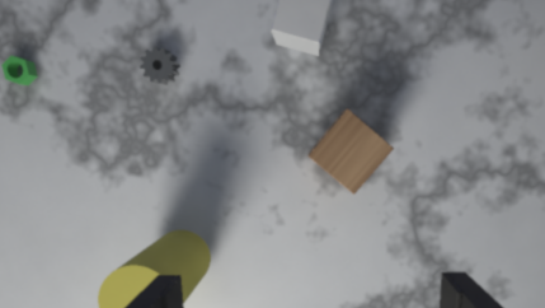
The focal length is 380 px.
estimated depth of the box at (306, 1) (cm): 22.0
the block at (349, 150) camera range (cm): 22.3
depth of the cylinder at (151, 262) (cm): 21.0
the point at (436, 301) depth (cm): 25.8
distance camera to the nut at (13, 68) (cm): 27.6
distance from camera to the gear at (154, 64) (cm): 26.2
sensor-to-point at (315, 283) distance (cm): 26.7
